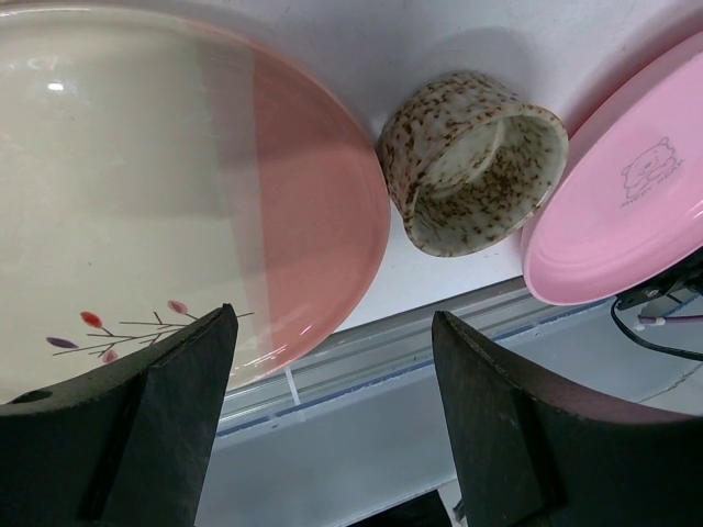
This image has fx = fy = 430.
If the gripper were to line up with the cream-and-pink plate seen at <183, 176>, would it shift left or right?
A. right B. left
B
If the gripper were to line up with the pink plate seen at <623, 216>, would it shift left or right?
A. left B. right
B
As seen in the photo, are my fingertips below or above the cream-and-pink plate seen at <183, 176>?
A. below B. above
A
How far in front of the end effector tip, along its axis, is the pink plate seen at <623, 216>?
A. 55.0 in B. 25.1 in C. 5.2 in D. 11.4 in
C
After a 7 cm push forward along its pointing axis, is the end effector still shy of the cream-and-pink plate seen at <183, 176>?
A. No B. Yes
A
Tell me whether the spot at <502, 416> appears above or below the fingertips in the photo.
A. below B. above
A
